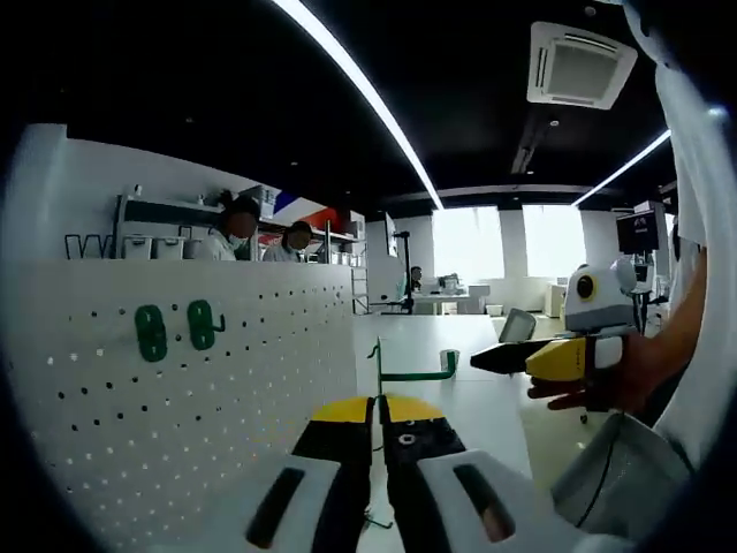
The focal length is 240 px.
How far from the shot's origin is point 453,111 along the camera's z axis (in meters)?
2.37

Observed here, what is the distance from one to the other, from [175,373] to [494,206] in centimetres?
606.7

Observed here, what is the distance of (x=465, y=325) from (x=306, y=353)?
1360mm

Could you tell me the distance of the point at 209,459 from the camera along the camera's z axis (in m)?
0.15

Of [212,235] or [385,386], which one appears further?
[212,235]

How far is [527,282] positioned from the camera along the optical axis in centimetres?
481.6

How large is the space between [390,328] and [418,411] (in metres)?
1.48

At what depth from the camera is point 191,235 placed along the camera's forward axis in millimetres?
2241

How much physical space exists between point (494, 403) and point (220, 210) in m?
2.69

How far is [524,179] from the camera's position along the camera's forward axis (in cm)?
389.8

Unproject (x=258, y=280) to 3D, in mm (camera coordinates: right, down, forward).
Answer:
(-123, -1, 243)

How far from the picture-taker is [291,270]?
29.6cm

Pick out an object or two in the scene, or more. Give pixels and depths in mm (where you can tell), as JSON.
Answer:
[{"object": "white table", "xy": [426, 334], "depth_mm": 1332}, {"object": "green hook assembly", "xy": [418, 376]}, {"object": "white pegboard", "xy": [173, 403]}]

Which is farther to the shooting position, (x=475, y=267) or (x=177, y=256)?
(x=475, y=267)

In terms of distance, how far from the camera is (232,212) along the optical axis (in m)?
1.10

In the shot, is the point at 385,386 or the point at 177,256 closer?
the point at 385,386

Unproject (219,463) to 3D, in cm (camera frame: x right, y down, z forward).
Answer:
(-15.5, 18.4, 15.6)

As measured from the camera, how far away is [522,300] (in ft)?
15.92
